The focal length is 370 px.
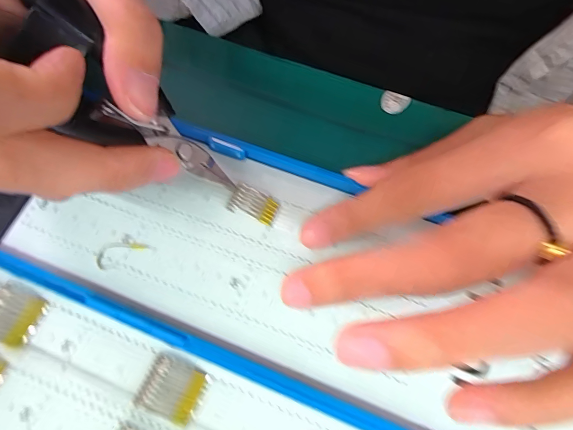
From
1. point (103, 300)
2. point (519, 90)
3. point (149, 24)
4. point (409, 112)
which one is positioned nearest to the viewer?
point (149, 24)

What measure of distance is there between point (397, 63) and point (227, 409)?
24.2 centimetres

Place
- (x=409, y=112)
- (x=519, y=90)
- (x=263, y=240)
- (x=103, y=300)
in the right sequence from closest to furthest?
(x=103, y=300), (x=263, y=240), (x=409, y=112), (x=519, y=90)

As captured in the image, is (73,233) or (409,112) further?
(409,112)

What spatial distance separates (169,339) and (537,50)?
237 mm

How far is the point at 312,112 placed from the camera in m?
0.20

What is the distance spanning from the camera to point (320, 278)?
12.0 centimetres

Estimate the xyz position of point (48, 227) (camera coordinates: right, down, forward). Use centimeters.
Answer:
(-10.4, 0.6, 15.6)

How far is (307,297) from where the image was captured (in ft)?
0.40

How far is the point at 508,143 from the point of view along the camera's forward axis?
0.12 meters

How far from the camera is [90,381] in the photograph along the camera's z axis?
134mm

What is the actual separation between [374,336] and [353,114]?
0.425 feet

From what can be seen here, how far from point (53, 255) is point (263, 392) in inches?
4.08

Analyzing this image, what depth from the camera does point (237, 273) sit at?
15.3cm

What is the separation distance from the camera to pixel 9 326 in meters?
0.14

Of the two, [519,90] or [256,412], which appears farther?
[519,90]

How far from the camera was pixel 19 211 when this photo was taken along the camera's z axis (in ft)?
0.52

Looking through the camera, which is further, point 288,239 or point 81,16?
point 288,239

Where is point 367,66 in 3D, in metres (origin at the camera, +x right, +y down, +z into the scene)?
(0.059, -0.109, 0.278)

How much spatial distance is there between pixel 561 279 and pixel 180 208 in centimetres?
13.4

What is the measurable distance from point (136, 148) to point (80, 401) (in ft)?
0.31

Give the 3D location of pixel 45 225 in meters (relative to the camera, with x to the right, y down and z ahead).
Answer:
(-0.106, 0.005, 0.156)

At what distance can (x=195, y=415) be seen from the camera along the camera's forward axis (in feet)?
0.43
